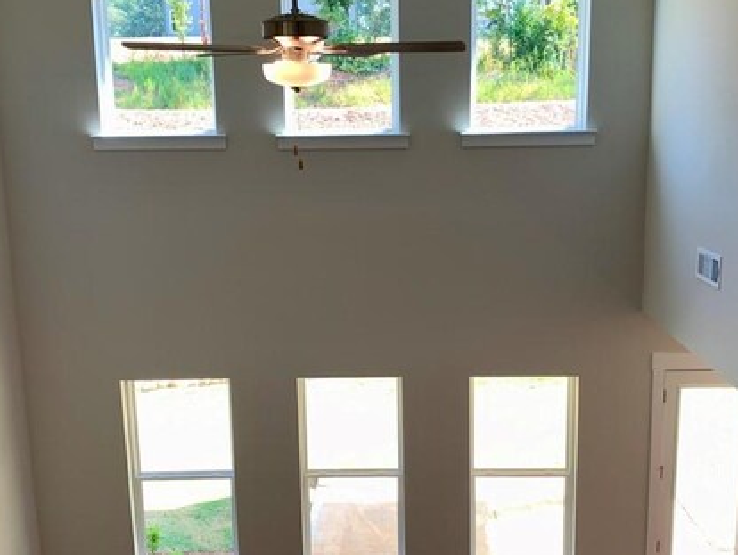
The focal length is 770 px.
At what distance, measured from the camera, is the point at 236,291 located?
5158 mm

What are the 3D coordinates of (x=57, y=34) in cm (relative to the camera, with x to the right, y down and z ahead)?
(-194, -151, 485)

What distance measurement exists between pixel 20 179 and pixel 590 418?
413 cm

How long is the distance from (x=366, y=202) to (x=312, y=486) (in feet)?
6.94

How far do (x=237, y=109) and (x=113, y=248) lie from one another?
1236mm

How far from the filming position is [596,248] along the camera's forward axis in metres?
5.03

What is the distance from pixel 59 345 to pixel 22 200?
39.1 inches

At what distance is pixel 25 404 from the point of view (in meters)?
5.33

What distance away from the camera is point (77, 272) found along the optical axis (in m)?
5.14

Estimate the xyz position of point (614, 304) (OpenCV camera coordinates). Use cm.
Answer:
(164, 18, 511)

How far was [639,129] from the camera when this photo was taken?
488 centimetres

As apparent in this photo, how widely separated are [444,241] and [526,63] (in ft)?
4.15

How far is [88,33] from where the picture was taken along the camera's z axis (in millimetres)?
4848

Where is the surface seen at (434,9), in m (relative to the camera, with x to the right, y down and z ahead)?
(0.41, -1.66, 4.78)

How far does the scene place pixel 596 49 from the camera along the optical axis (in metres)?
4.79

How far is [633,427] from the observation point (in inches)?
209

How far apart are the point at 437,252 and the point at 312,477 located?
1886mm

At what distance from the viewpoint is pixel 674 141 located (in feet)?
14.6
